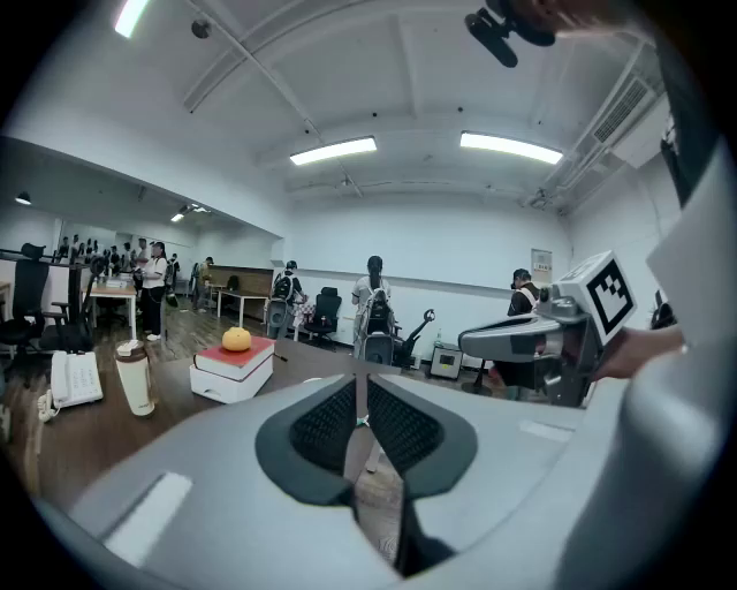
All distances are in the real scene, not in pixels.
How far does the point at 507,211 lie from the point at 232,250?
22.014ft

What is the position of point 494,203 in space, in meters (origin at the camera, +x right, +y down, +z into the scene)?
(2.448, -1.673, 2.594)

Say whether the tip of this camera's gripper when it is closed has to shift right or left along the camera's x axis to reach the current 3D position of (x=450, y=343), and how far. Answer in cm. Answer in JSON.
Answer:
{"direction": "right", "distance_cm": 145.5}

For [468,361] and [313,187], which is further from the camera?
[313,187]

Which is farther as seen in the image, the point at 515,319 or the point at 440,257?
the point at 440,257

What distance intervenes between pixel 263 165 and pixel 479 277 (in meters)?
4.42

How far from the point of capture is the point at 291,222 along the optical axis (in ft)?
12.25

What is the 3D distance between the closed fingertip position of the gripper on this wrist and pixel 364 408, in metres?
0.51

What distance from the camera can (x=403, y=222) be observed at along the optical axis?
10.055ft

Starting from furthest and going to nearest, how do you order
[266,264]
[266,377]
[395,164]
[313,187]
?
1. [266,264]
2. [313,187]
3. [395,164]
4. [266,377]

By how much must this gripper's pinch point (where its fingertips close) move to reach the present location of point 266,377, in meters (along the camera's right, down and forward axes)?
(-0.377, 0.269, 0.455)

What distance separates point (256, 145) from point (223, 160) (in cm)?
64.9

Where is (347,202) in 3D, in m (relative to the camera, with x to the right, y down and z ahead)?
(-0.361, -1.894, 3.392)

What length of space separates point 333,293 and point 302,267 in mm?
922

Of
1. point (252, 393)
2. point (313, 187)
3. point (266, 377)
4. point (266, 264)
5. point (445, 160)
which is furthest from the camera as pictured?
point (266, 264)

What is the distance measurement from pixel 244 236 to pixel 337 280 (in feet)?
10.14

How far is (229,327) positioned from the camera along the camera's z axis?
321.7 cm

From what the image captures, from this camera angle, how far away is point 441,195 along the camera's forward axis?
2880mm

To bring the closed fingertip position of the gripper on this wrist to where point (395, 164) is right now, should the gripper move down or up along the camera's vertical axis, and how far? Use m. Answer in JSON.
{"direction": "up", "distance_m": 2.222}

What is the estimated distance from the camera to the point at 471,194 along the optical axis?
2.71 meters

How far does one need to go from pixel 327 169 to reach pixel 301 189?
2.579 ft

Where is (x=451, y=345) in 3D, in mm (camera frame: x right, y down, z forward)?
(1397, 846, 2526)

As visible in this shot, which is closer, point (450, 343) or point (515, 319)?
point (515, 319)

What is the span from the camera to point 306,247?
11.804ft

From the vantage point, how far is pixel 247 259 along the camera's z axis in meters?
4.04

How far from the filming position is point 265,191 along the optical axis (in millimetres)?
2929

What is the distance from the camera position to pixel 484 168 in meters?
2.14
